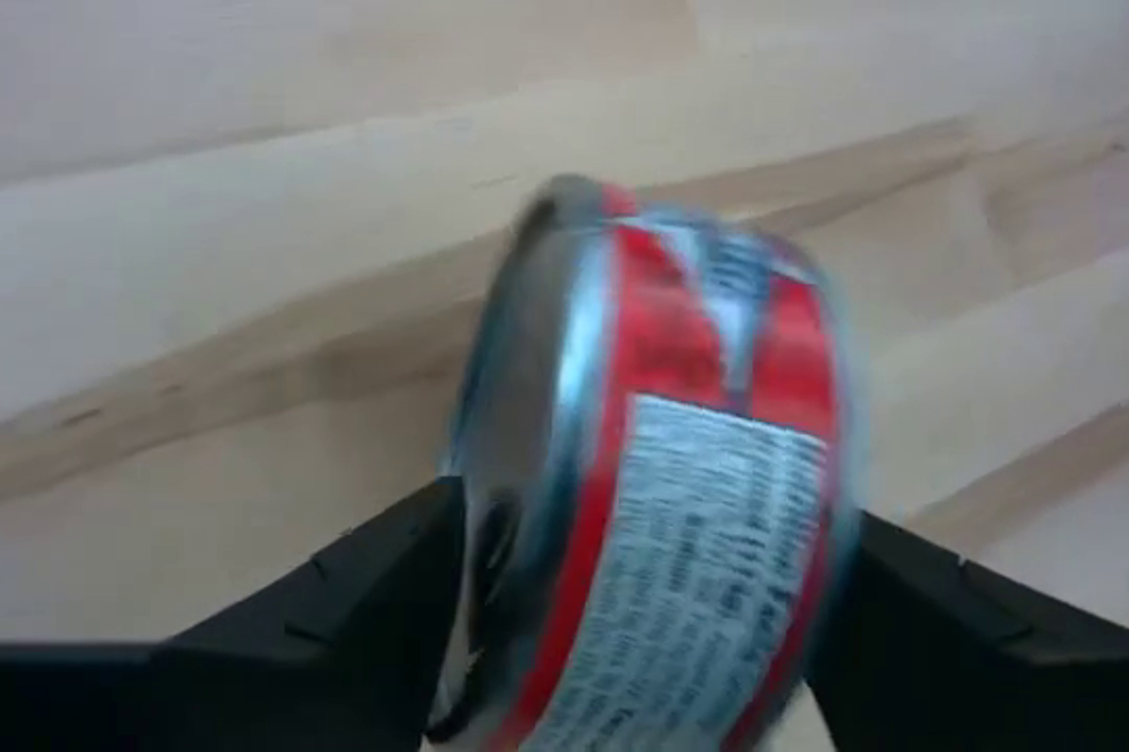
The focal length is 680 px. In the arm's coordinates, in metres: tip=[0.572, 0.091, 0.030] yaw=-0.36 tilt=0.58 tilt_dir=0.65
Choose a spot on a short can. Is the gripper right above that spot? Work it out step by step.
Short can: at (688, 481)
Where the gripper would land: (542, 493)
Offset right in the picture ≈ -0.011 m (measured parallel to the ground, though from here the point appears right of the landing spot)
Offset up in the picture ≈ 0.003 m
Picture right, in the arm's axes = (cos(yaw), sin(yaw)) = (cos(-0.36), sin(-0.36)) = (0.936, -0.352)
Picture up, in the arm's axes = (-sin(yaw), cos(yaw)) = (0.352, 0.936)
Move = offset right · picture right + offset up · picture up = -0.011 · (0.936, -0.352) + 0.003 · (0.352, 0.936) = (-0.009, 0.007) m
Target = tip + move = (0.572, 0.091) + (-0.009, 0.007) = (0.563, 0.098) m
Distance to move = √((-0.009)² + 0.007²) = 0.011 m
Lined up (within 0.02 m)? 0.011 < 0.02, so yes
